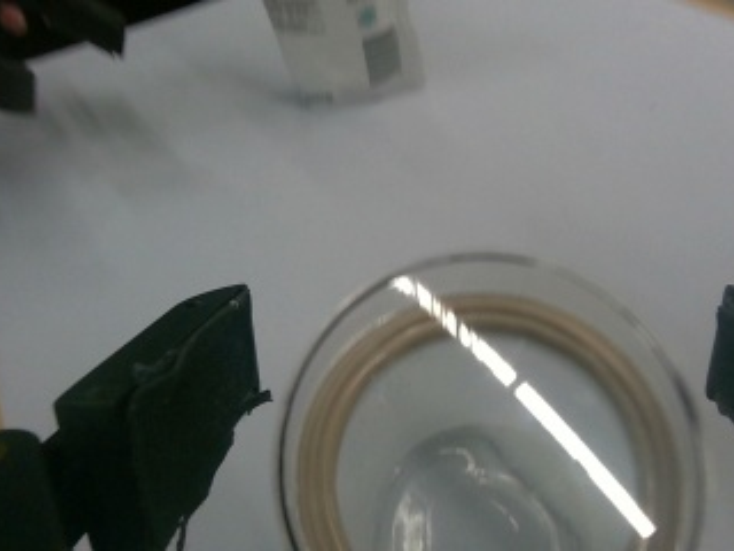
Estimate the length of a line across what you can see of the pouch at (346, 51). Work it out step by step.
Actual span ≈ 8.5 cm
Edge pixels: (280, 51), (418, 51)
Apparent span = 418 − 280 = 138 px
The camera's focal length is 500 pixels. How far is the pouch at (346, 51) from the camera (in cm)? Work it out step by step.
Distance = focal length × actual span ÷ apparent span = 500 × 8.5 ÷ 138 = 30.8 cm
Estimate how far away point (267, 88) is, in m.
0.349
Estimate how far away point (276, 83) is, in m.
0.351
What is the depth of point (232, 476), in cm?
19.1
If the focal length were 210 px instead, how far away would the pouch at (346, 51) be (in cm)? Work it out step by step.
Distance = focal length × actual span ÷ apparent span = 210 × 8.5 ÷ 138 = 12.9 cm
